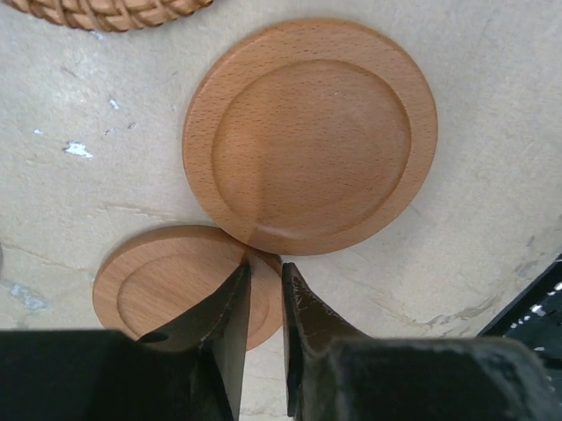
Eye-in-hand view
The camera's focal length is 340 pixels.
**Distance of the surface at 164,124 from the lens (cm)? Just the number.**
11.4

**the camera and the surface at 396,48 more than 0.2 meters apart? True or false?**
False

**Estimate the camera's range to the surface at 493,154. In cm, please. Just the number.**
13.4

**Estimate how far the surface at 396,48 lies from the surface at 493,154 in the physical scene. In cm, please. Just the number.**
6.5

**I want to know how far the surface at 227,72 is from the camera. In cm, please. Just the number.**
10.1

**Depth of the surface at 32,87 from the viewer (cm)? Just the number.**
10.4

